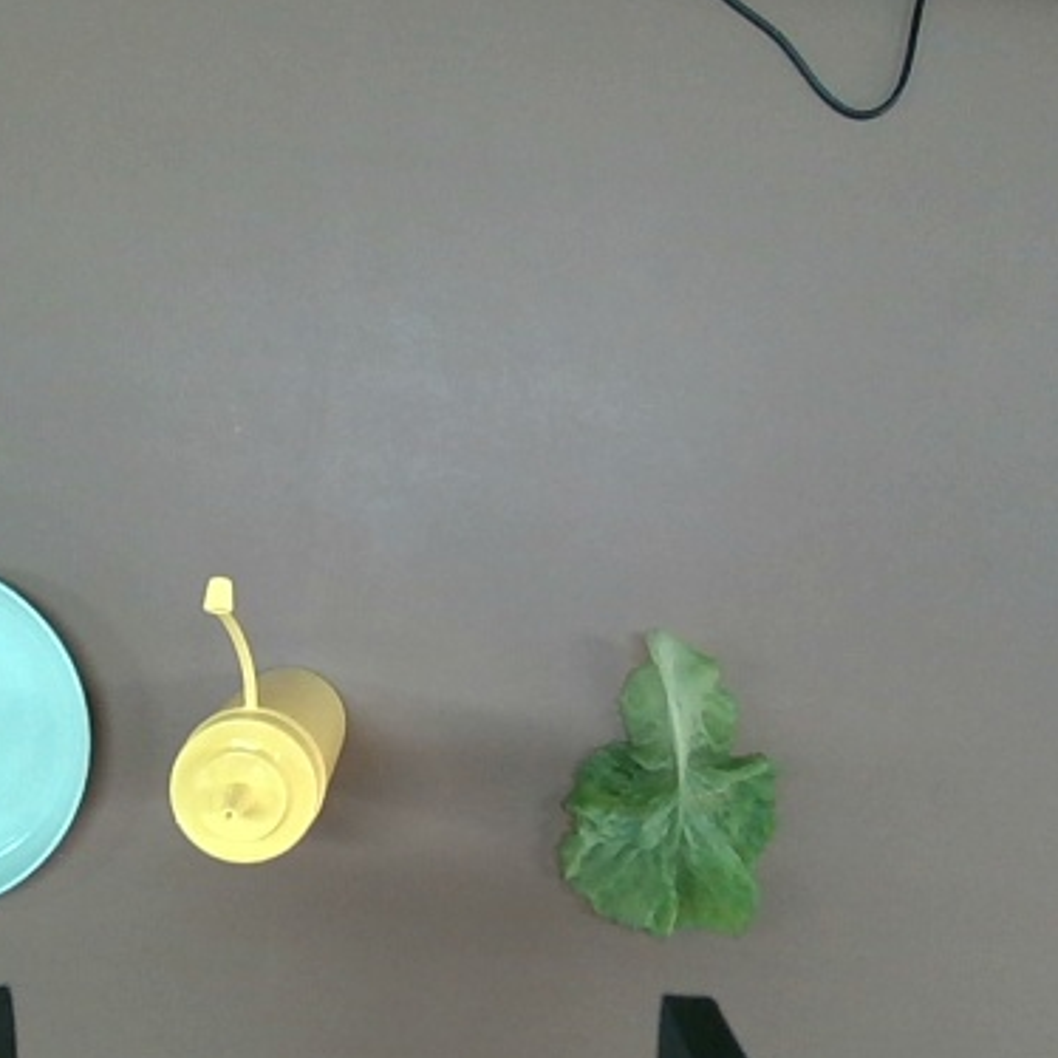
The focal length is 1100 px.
Prompt: If this photo were flipped left-to-right, on which side would the yellow squeeze bottle at column 253, row 773 appear, right or left?
Response: right

Prompt: If the image were rotated 180 degrees, which side of the yellow squeeze bottle at column 253, row 773 would the green lettuce leaf be on, right or left?
Response: left

